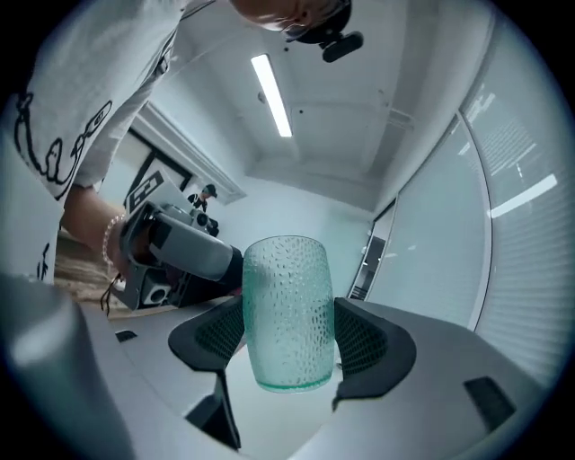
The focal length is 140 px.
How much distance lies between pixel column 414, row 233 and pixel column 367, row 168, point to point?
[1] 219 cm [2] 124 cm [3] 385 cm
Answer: [1] 219 cm
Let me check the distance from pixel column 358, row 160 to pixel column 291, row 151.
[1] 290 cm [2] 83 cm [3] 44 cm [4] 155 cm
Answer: [4] 155 cm
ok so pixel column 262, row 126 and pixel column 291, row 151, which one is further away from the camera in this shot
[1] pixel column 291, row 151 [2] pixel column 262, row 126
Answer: [1] pixel column 291, row 151
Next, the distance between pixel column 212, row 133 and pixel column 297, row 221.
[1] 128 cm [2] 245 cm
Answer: [2] 245 cm
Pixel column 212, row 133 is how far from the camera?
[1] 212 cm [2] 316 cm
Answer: [1] 212 cm
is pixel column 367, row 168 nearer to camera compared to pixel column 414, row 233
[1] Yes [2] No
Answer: [2] No
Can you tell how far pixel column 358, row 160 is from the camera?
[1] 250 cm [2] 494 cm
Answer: [1] 250 cm
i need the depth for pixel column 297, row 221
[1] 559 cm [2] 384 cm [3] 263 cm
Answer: [3] 263 cm
